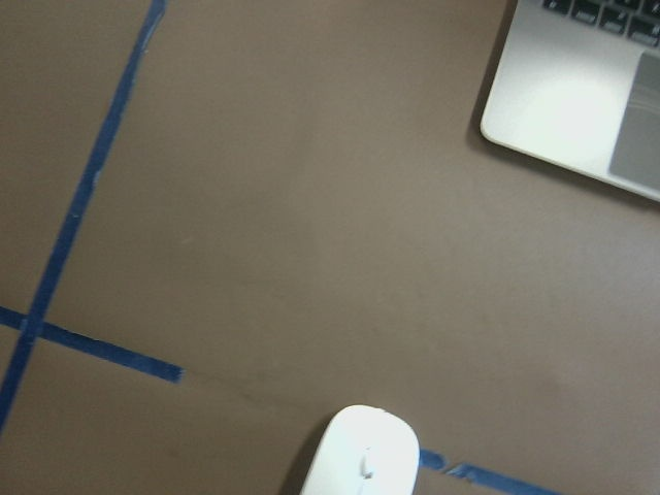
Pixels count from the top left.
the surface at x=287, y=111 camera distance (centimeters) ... 29.5
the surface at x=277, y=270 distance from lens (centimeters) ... 28.9
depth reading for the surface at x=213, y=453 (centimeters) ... 28.1
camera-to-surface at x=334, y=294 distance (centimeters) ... 29.0
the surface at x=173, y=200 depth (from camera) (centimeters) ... 28.8
